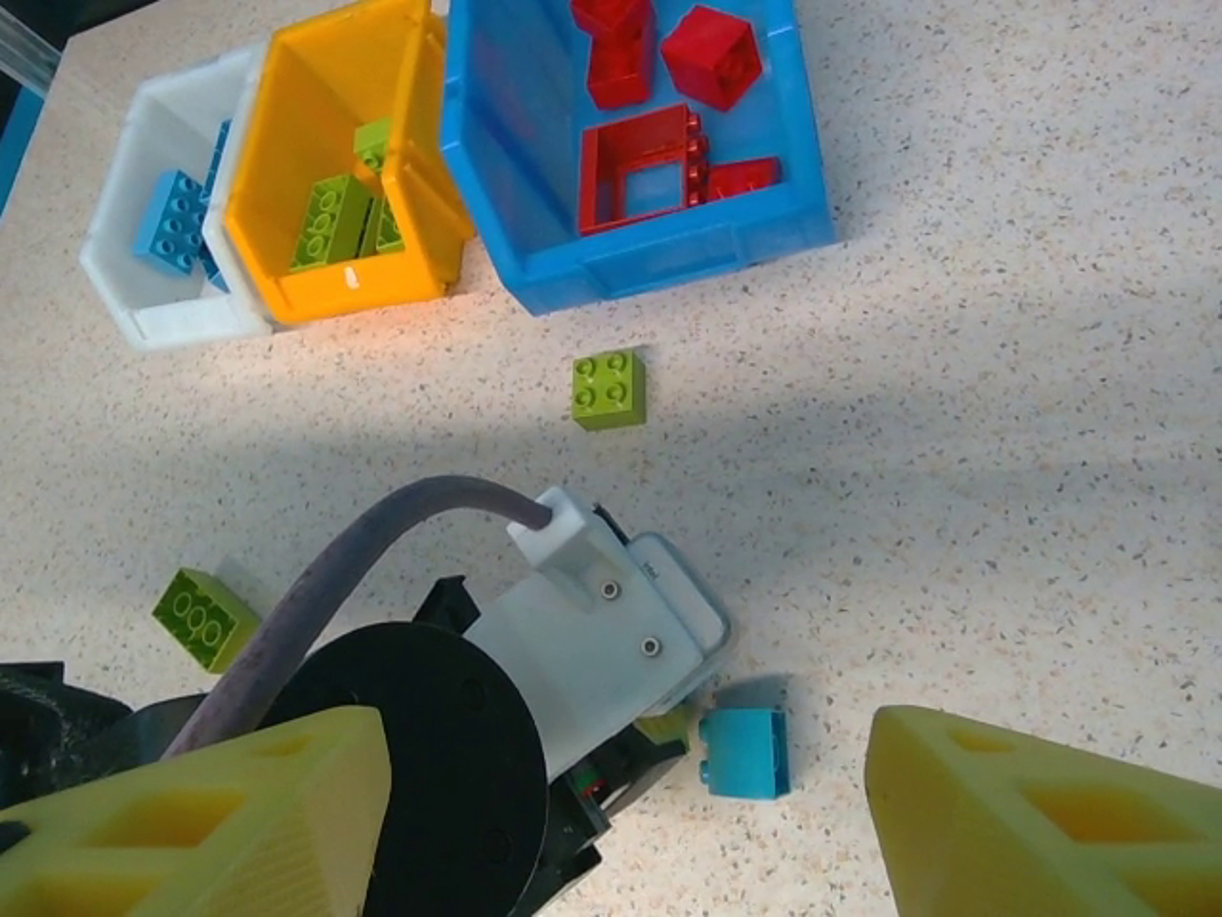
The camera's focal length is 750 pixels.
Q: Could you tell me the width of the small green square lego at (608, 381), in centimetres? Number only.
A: 3.4
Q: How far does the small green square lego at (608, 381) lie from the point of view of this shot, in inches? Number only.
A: 14.2
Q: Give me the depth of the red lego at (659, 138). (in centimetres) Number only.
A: 39.7
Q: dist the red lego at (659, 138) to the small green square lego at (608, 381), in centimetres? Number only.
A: 14.2
